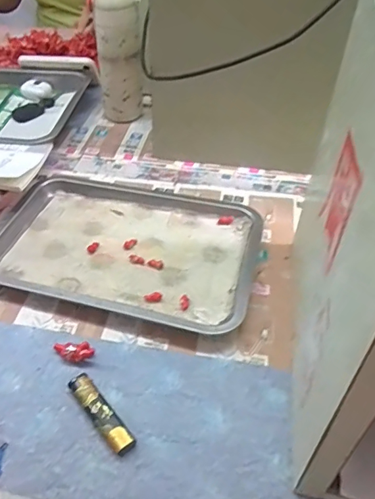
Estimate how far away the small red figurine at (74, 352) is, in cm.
44.0
